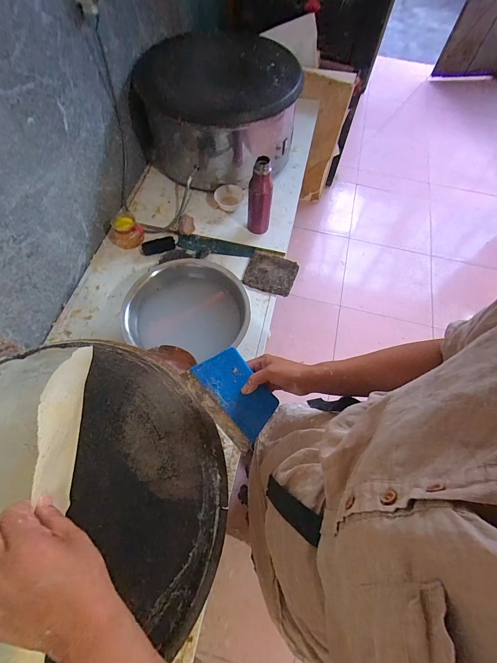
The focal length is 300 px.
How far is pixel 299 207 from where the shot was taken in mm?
1859

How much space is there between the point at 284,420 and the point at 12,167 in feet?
2.66

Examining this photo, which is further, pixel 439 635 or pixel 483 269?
pixel 483 269

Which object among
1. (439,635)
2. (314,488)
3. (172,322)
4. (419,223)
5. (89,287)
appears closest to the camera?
(439,635)

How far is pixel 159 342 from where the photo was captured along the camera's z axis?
863mm

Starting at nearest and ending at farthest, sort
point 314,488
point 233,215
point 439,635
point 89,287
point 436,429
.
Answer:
point 439,635 < point 436,429 < point 314,488 < point 89,287 < point 233,215

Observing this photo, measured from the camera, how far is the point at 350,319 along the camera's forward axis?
160.0 cm

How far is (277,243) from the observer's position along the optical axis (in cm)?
107.3

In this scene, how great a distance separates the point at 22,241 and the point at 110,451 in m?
0.60

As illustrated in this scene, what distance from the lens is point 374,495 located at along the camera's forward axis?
0.24 m

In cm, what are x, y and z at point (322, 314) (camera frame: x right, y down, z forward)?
(39.2, -9.0, 161.2)

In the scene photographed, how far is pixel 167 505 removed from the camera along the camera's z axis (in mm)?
472

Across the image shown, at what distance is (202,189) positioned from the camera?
1.15 meters

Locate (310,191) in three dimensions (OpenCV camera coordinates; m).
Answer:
(0.375, -0.853, 1.847)

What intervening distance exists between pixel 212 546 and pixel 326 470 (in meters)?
0.26

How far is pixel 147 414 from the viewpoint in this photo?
0.53m

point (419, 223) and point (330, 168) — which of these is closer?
point (330, 168)

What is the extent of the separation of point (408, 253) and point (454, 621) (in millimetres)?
1952

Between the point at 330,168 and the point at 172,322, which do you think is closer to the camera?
the point at 172,322

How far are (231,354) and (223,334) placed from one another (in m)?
0.35

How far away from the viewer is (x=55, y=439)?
1.174ft

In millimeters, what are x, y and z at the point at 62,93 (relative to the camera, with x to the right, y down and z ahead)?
(-465, -594, 756)

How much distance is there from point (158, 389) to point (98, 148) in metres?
0.83
